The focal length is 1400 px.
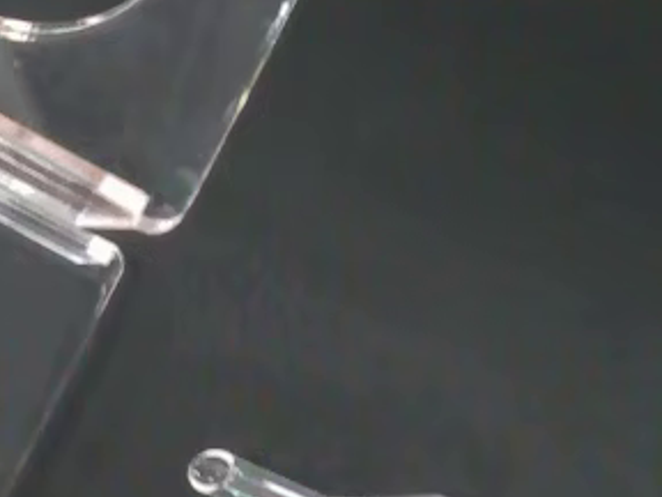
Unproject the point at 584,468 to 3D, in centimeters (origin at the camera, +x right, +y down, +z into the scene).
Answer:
(7.0, 6.1, 40.4)

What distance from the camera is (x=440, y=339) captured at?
40.4 cm

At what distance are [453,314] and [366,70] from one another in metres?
0.082

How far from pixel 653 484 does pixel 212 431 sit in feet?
0.425

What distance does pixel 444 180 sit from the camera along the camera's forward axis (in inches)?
16.84

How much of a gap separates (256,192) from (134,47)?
0.195 meters

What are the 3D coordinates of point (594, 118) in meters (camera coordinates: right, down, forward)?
(0.085, -0.042, 0.459)

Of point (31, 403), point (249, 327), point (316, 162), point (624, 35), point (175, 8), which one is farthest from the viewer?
point (624, 35)

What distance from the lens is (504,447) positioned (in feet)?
1.303

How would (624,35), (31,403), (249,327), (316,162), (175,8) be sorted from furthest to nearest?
(624,35) → (316,162) → (249,327) → (31,403) → (175,8)

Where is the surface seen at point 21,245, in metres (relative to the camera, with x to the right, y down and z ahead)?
(-0.082, -0.001, 0.369)

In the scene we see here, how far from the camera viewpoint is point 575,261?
17.05 inches

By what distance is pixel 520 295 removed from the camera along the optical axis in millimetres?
420

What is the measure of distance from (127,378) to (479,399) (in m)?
0.101

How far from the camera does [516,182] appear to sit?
1.435ft

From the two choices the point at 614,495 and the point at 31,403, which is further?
the point at 614,495

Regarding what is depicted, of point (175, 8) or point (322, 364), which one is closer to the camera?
point (175, 8)

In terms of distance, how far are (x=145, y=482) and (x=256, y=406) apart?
0.122 ft

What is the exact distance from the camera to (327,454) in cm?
37.7

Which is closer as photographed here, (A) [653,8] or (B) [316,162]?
(B) [316,162]

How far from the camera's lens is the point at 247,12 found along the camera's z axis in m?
0.209

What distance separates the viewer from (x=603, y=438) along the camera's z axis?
41.0 centimetres

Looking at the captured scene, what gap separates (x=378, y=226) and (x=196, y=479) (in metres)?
0.097
